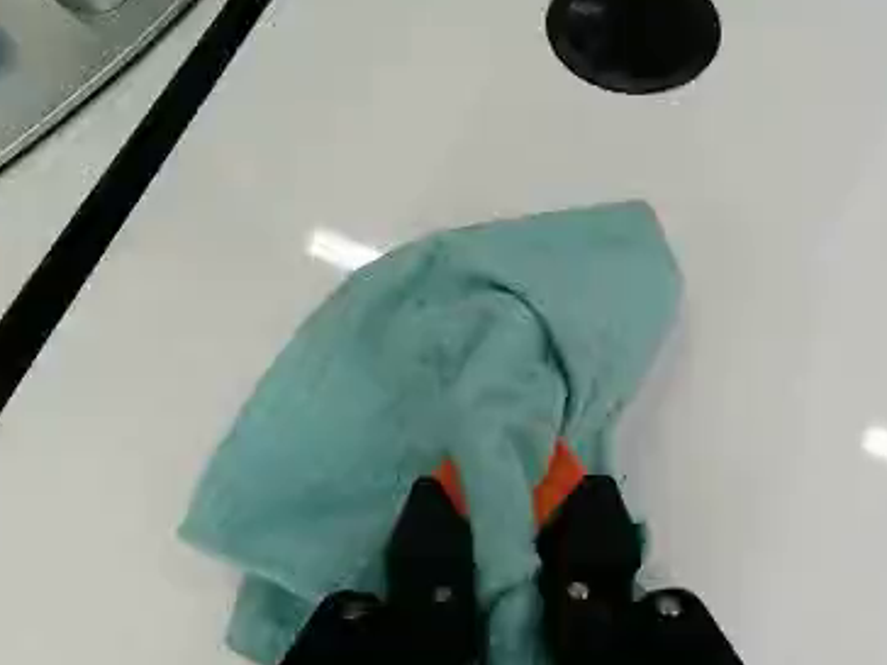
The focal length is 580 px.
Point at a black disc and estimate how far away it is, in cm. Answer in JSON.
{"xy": [632, 28], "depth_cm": 29.8}
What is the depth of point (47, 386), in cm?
23.7
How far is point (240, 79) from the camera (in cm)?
28.9
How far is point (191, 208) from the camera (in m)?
0.265
